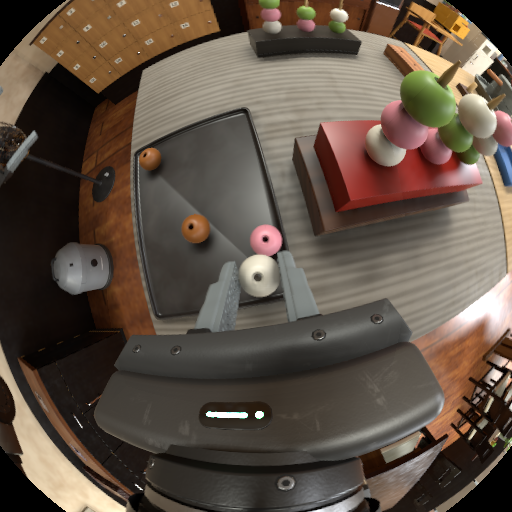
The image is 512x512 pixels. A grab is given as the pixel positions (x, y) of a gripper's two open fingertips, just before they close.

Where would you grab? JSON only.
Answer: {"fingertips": [[193, 251], [207, 208]]}

